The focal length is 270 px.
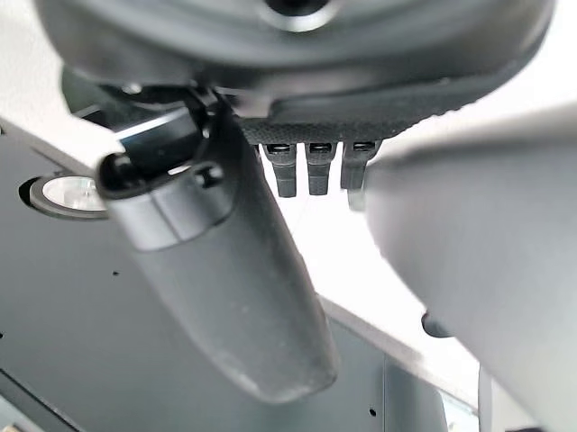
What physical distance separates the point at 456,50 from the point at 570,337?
7.9 cm

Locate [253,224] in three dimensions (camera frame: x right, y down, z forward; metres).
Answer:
(-0.008, 0.001, 0.065)

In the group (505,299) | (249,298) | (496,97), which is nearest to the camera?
(249,298)

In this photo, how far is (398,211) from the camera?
161mm

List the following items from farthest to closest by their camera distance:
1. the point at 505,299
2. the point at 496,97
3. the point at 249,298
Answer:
1. the point at 496,97
2. the point at 505,299
3. the point at 249,298

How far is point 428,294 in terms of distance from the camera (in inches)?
5.32

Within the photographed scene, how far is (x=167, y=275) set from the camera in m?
0.061

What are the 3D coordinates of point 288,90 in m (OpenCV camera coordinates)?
(0.000, -0.027, 0.055)

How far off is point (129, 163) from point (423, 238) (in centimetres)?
13.5

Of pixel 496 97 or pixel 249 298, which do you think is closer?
pixel 249 298

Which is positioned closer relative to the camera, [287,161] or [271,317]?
[271,317]

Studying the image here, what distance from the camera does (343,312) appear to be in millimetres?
576

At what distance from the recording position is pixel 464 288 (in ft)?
0.396

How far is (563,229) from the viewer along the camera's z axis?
0.084 m

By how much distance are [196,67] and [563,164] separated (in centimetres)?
10.9

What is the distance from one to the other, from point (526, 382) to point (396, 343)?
0.548m

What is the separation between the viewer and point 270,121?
74 millimetres

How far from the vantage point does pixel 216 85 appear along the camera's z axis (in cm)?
5.3

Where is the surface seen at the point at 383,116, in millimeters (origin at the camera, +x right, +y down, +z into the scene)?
(25, -27, 69)

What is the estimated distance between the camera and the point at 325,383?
4.06 inches

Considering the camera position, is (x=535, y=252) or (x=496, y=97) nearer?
(x=535, y=252)

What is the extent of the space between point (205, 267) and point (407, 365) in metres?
0.636

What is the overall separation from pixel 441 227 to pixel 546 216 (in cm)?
4.3
